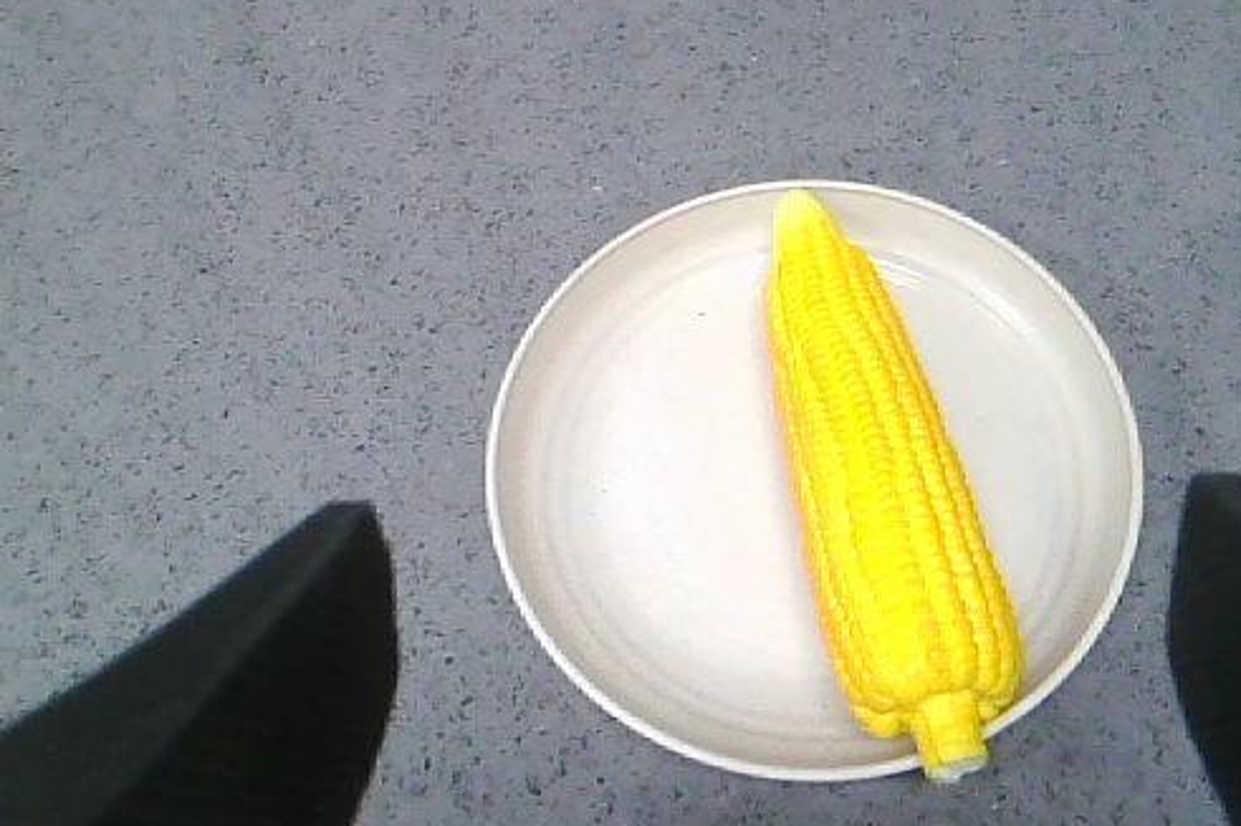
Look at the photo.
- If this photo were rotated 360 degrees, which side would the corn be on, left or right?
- Right.
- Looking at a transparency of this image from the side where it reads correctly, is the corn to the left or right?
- Right.
